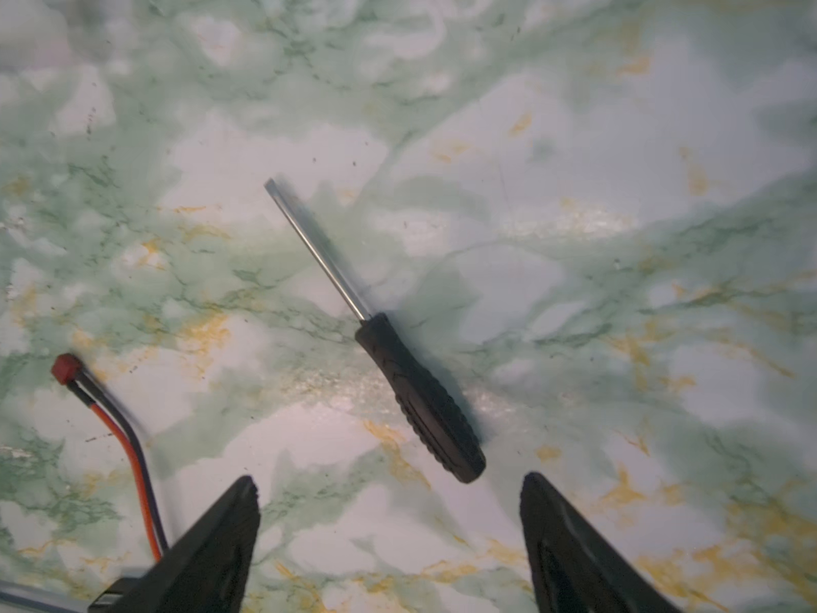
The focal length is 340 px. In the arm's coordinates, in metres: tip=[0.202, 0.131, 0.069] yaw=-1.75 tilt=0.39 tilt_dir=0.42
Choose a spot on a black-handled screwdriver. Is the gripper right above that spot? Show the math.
Black-handled screwdriver: at (437, 420)
Going straight down, the gripper lands at: (397, 415)
Gap right in the image ≈ 0.016 m
Gap up in the image ≈ 0.002 m
Image right, in the arm's axes = (cos(yaw), sin(yaw)) = (cos(-1.75), sin(-1.75)) = (-0.178, -0.984)
Image up, in the arm's axes = (-sin(yaw), cos(yaw)) = (0.984, -0.178)
Move = gap right · image right + gap up · image up = 0.016 · (-0.178, -0.984) + 0.002 · (0.984, -0.178) = (-0.001, -0.016) m
Goal = tip + move = (0.202, 0.131) + (-0.001, -0.016) = (0.201, 0.115) m
Length of the move = √((-0.001)² + (-0.016)²) = 0.016 m
Lined up (within 0.02 m)? 0.016 < 0.02, so yes
